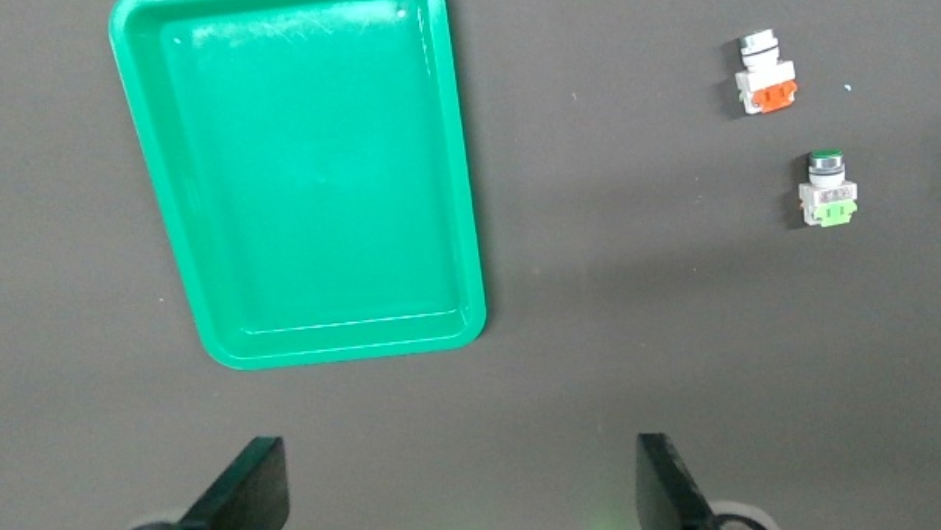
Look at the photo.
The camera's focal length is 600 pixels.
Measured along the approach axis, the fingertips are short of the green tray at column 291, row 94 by 36 centimeters.
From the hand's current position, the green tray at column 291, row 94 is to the left.
